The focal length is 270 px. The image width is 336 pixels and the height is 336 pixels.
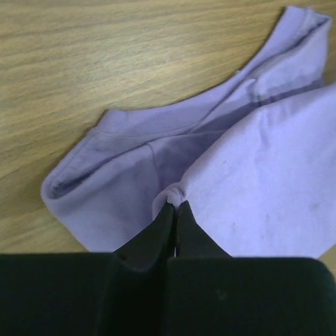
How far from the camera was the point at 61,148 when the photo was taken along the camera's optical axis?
171 millimetres

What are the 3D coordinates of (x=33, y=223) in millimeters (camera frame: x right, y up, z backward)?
(-83, -34, -174)

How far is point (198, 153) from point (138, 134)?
0.050m

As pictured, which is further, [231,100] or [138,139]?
[231,100]

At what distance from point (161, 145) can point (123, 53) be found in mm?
65

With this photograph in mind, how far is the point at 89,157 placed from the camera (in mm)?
177

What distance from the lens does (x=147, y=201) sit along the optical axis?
20.3 centimetres

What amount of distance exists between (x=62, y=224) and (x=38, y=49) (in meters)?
0.105

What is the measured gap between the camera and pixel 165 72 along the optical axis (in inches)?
7.46

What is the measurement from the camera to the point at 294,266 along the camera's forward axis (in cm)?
3.1

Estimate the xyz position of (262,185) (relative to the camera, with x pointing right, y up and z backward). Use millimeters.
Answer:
(85, -16, -243)

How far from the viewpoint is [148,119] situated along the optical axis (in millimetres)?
191

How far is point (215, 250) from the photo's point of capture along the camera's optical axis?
8.0 centimetres

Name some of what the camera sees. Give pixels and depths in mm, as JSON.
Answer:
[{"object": "cloth", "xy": [285, 175], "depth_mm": 252}]

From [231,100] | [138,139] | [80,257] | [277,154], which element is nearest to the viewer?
[80,257]

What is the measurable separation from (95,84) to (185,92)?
6.4 cm

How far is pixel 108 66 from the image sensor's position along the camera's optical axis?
172 millimetres

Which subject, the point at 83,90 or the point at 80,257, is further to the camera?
the point at 83,90
